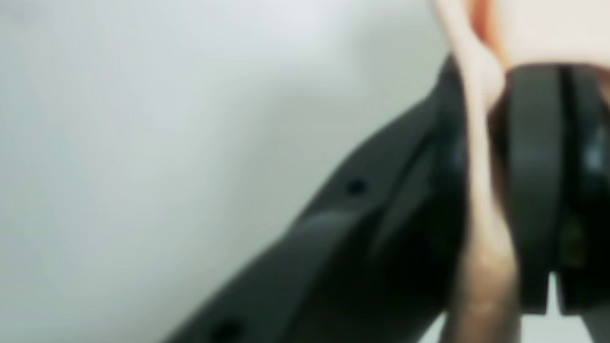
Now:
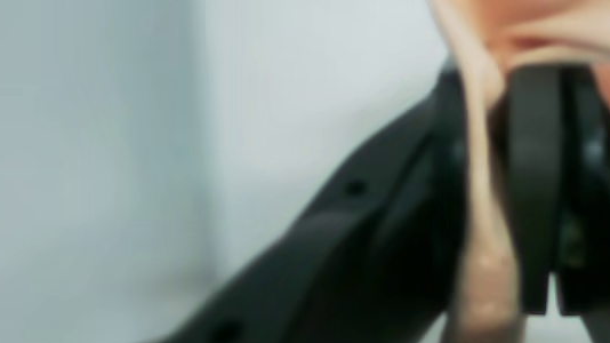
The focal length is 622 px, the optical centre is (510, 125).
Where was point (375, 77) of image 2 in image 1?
[6, 126]
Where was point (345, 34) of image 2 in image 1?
out of view
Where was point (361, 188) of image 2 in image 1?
on the gripper
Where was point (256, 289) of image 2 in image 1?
on the gripper
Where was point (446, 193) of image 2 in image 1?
on the gripper
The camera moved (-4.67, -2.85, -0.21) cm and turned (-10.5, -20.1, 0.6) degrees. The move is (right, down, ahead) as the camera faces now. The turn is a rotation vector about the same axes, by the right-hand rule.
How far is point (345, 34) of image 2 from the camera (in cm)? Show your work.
Same point in image 1: out of view, so can't triangulate
Depth ≈ 35.9 cm
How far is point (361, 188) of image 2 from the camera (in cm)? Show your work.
Same point in image 1: it moves with the camera, so can't triangulate
Depth ≈ 8.7 cm
